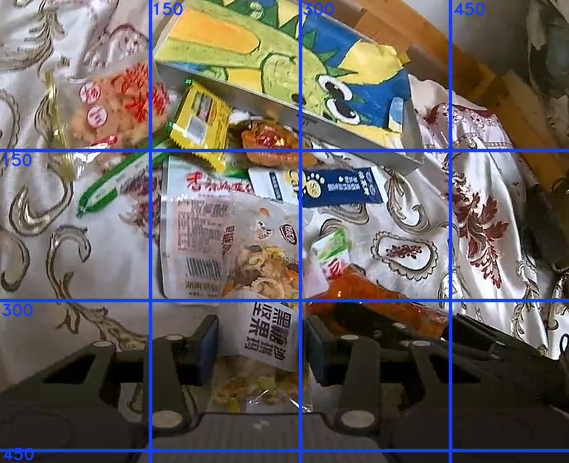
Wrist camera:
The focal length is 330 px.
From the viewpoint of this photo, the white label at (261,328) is 5 inches away.
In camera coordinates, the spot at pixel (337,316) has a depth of 8 inches.
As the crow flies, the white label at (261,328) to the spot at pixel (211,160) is 6 inches.
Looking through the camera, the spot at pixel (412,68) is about 22 inches away.
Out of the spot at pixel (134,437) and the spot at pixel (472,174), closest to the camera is the spot at pixel (134,437).
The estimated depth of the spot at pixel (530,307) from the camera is 14 inches.
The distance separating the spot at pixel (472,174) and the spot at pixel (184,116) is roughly 16 inches.
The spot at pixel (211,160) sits 9 inches from the camera.
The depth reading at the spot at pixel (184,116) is 9 inches.
